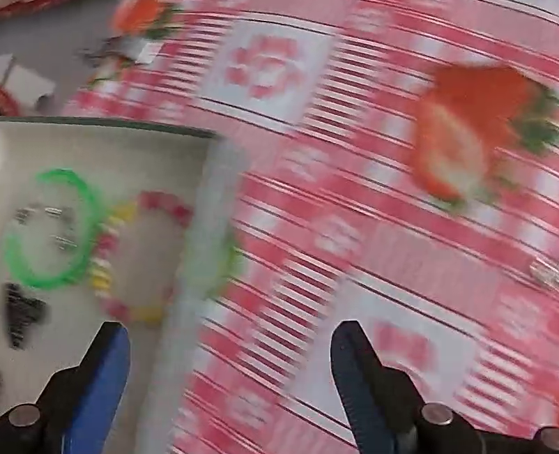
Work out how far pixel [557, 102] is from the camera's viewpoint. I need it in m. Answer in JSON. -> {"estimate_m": 0.181}
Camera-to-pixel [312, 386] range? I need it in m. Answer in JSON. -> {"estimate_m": 0.191}
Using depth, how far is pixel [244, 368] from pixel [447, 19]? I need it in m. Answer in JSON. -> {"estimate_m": 0.217}
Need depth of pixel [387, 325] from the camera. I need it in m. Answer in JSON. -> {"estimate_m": 0.187}
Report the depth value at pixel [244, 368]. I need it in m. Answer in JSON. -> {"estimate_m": 0.203}
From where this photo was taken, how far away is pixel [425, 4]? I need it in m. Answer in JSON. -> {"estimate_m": 0.214}
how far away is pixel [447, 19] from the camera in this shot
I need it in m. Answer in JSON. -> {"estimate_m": 0.209}
